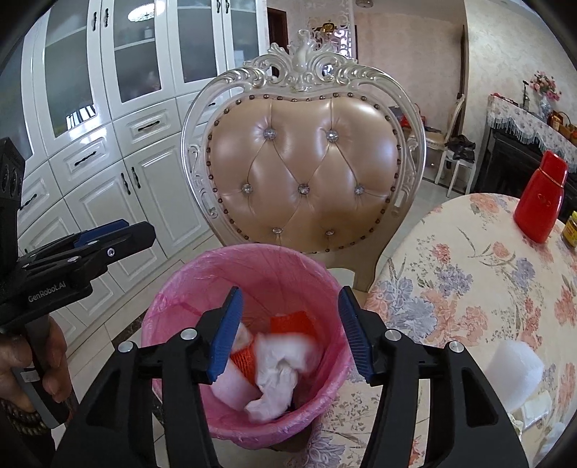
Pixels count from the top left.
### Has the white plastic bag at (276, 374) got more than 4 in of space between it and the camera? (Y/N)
Y.

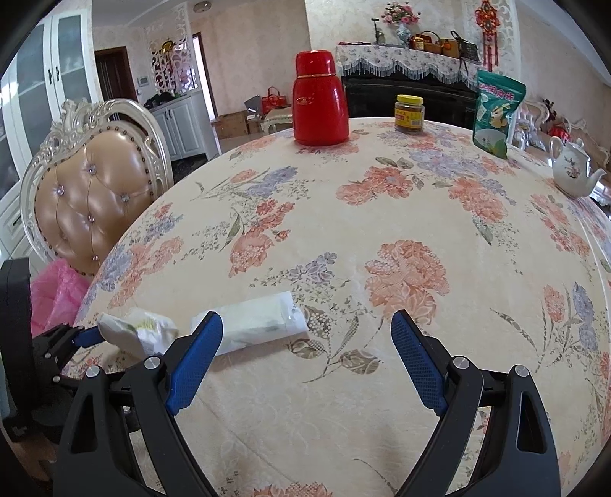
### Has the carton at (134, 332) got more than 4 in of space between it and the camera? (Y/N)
Y.

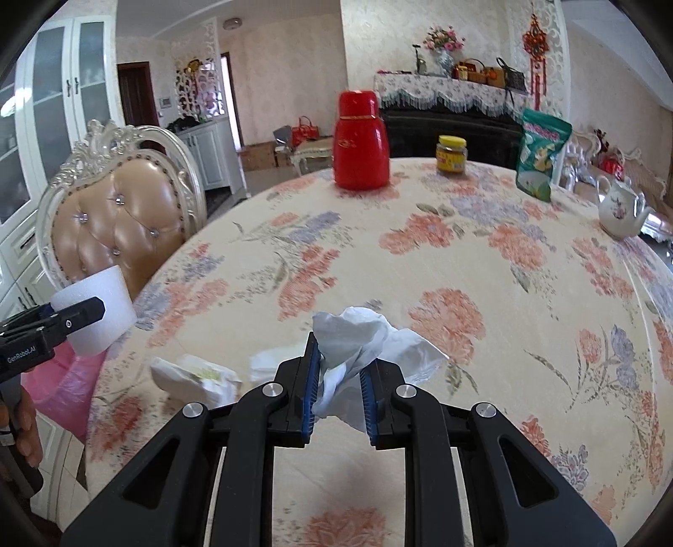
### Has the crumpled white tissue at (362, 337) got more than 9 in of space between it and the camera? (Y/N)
N.

